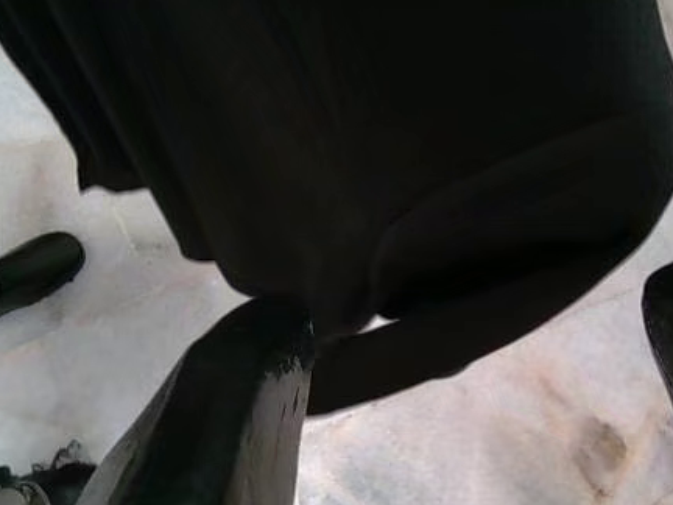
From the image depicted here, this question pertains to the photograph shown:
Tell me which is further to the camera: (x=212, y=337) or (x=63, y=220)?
(x=63, y=220)

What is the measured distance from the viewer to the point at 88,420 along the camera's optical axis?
74.0cm

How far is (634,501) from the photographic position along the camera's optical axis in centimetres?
86.5

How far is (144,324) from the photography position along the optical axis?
0.776m

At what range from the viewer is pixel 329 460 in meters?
0.789

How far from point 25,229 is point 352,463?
48.5 cm

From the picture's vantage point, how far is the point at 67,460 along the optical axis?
72.7 centimetres

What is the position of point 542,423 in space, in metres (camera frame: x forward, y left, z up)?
(0.860, -0.290, -0.240)

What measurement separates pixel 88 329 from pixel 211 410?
2.479 feet

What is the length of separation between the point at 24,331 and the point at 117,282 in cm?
11.3

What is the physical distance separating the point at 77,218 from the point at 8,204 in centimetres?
7.6

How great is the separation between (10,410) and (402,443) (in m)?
0.463

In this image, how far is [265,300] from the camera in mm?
91

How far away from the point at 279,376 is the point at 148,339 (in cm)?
73.5

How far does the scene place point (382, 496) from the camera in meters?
0.794

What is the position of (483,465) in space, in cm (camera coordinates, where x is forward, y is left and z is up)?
(83.0, -19.8, -28.7)

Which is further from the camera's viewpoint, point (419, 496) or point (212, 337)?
point (419, 496)

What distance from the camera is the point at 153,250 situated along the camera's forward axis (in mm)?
799

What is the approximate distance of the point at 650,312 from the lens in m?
0.094

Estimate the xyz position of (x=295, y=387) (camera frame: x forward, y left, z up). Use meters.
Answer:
(0.086, 0.006, -0.018)
